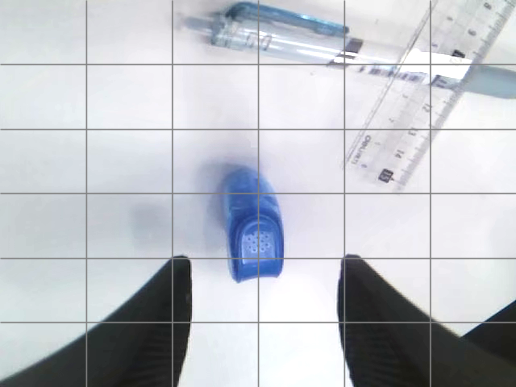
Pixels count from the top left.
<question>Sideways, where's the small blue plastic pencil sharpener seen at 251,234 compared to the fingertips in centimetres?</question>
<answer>left: 0.5 centimetres</answer>
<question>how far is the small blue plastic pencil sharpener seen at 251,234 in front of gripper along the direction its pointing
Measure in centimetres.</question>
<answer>1.4 centimetres</answer>
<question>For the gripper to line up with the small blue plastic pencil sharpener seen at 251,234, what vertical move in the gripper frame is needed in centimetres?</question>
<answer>up: 1.0 centimetres</answer>
